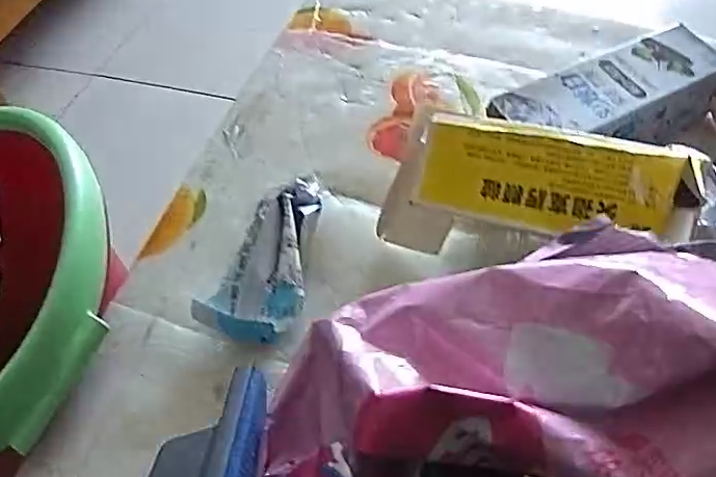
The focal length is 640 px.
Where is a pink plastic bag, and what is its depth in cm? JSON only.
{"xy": [568, 370], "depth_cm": 7.8}
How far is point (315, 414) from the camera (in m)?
0.098
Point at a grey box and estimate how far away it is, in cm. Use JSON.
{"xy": [620, 84], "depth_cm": 31.7}
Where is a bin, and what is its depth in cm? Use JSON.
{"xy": [75, 245], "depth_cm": 29.2}
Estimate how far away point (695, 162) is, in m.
0.223
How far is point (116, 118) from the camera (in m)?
1.066
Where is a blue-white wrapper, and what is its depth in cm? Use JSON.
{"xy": [267, 256], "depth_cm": 29.4}
